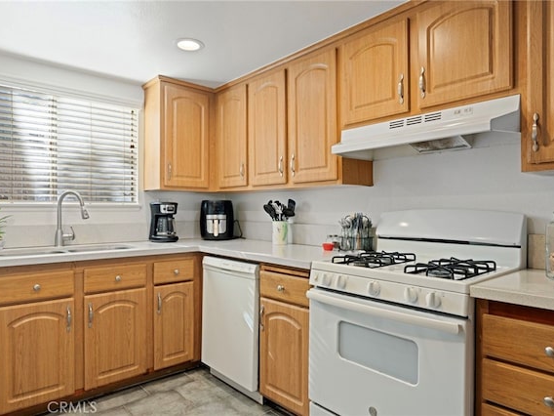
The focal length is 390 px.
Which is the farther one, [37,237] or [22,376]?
[37,237]

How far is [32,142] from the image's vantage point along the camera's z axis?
2733 mm

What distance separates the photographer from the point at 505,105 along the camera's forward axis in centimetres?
155

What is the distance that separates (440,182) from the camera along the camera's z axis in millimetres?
2099

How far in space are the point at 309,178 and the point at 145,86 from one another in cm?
162

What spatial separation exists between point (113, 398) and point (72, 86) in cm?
212

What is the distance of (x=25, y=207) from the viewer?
2.65m

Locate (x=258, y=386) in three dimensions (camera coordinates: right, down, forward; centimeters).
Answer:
(-10, 103, 227)

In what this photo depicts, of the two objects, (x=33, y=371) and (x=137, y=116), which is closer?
(x=33, y=371)

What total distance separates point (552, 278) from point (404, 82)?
109 centimetres

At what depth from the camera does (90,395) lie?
2.39 metres

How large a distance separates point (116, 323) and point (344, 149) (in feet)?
5.65

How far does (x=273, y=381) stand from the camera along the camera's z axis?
7.13 feet

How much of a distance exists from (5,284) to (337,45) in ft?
7.25

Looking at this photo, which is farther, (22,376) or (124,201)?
(124,201)

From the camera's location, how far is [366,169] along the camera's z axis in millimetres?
2391

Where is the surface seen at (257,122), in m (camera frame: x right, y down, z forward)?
(-0.14, -0.62, 2.85)

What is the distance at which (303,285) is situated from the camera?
2.00 m

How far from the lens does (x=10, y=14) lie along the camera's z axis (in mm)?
2020

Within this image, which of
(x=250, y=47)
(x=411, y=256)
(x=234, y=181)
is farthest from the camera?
(x=234, y=181)

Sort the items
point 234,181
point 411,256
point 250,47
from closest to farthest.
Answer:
point 411,256 < point 250,47 < point 234,181

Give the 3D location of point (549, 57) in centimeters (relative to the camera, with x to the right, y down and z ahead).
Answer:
(103, -57, 146)

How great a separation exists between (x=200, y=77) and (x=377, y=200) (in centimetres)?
162
